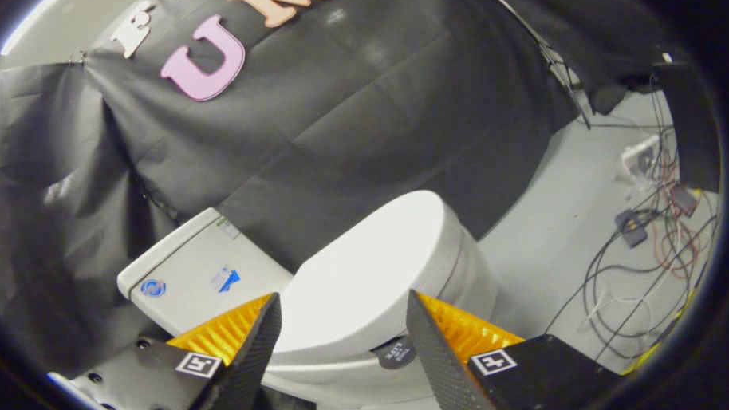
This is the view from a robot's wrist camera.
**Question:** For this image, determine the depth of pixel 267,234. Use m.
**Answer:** 0.776

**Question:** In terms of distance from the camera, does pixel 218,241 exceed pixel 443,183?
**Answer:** No

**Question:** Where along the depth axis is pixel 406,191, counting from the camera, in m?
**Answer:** 0.757

